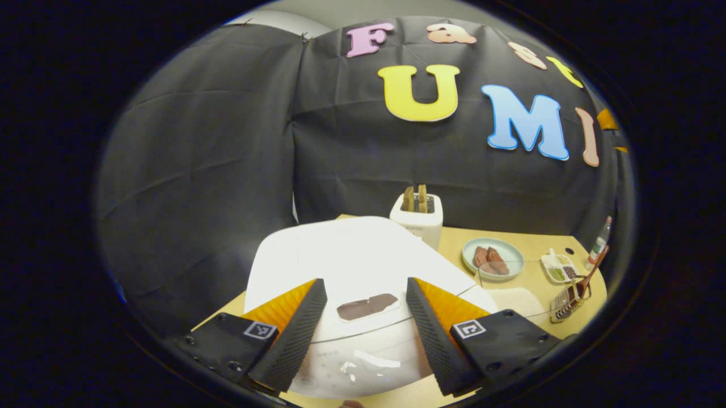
Identify the one closer to the camera: the spot at pixel x=427, y=95 or the spot at pixel x=504, y=132. spot at pixel x=504, y=132
Estimate how far from the lens the spot at pixel x=467, y=246 is. In inches, please. 21
From the camera, how far is the spot at pixel x=309, y=107? In inches, please. 29
Tell me the distance from the viewpoint to the spot at pixel x=212, y=241. In inches, please. 21
Distance of the spot at pixel x=509, y=275 from the lens? In inches, please. 11
What's the straight distance from the spot at pixel x=467, y=246 over to the spot at pixel x=504, y=132? In inches, please. 19
Depth reading at the spot at pixel x=291, y=142? In inches, please. 33
The spot at pixel x=509, y=275 and the spot at pixel x=212, y=241: distance? In inches, please. 39
